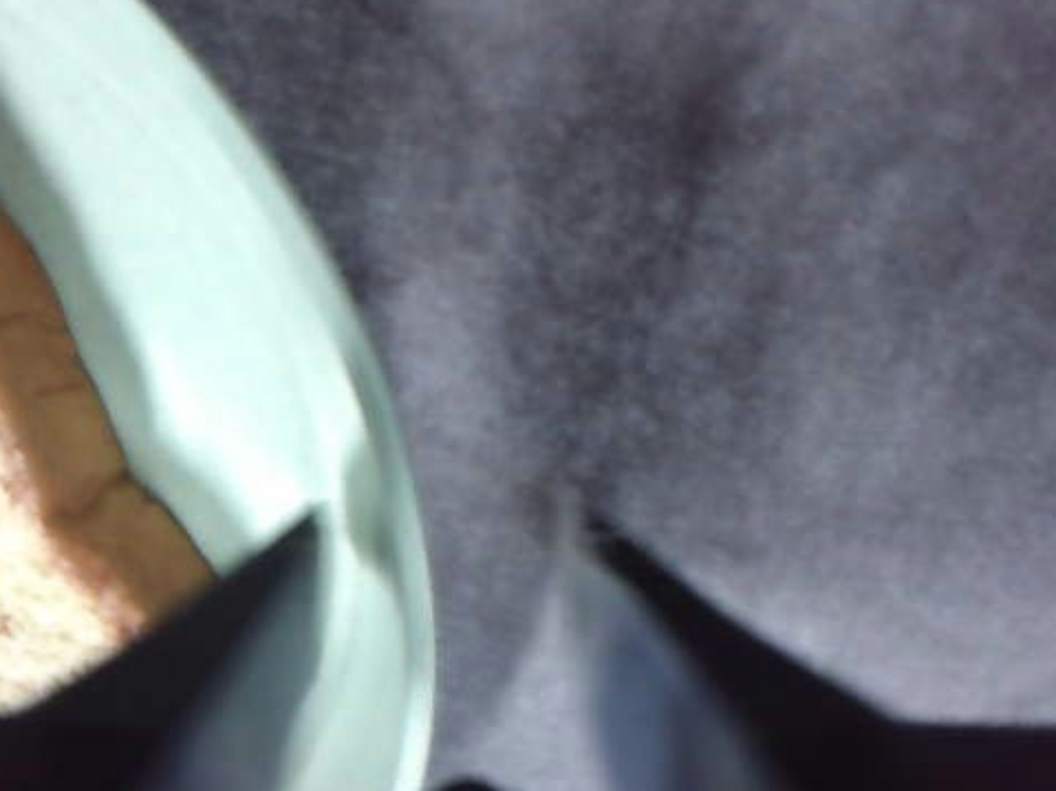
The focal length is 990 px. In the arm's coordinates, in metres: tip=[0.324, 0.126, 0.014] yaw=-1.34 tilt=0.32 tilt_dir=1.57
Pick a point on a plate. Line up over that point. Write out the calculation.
Plate: at (210, 316)
Spot straight below the gripper: (450, 528)
Gap right in the picture: about -0.037 m
Gap up in the picture: about 0.025 m
Picture right, in the arm's axes = (cos(yaw), sin(yaw)) = (cos(-1.34), sin(-1.34)) = (0.229, -0.973)
Picture up, in the arm's axes = (-sin(yaw), cos(yaw)) = (0.973, 0.229)
Move = gap right * picture right + gap up * picture up = -0.037 * (0.229, -0.973) + 0.025 * (0.973, 0.229) = (0.016, 0.042) m
New position = tip + move = (0.324, 0.126) + (0.016, 0.042) = (0.340, 0.168) m
Distance to move = sqrt(0.016^2 + 0.042^2) = 0.045 m
Lined up before the move (within 0.02 m)? 0.045 >= 0.02, so no
